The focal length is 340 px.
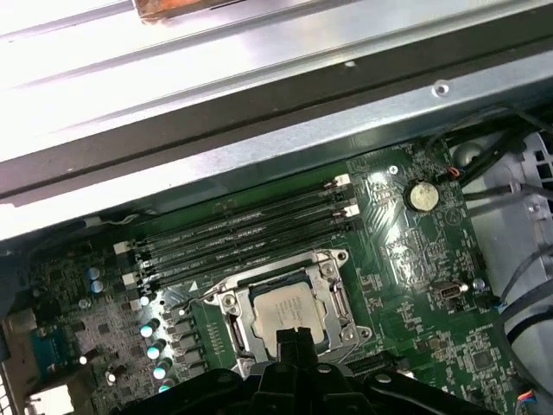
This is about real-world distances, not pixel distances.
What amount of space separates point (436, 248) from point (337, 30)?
181mm

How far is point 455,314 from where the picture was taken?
0.784 ft

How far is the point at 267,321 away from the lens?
0.226m

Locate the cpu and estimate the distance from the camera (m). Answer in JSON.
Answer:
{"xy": [290, 309], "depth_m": 0.226}

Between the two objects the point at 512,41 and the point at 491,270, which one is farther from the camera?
the point at 491,270

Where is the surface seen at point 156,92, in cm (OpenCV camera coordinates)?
(-8.9, -9.0, 25.9)

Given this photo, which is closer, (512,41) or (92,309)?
(512,41)

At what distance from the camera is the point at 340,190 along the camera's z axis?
232mm

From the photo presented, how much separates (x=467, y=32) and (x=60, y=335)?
27.1 centimetres

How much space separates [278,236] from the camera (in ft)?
0.766

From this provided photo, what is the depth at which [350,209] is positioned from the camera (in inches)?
8.73

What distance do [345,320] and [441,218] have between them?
9.8cm

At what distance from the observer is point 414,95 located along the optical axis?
0.286 feet

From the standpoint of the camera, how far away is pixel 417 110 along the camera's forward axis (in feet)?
0.287

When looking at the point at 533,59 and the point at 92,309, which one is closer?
the point at 533,59

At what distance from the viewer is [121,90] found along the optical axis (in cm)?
25.7

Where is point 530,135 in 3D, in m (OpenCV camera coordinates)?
(0.184, -0.055, 0.244)

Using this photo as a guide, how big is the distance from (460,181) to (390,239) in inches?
2.82
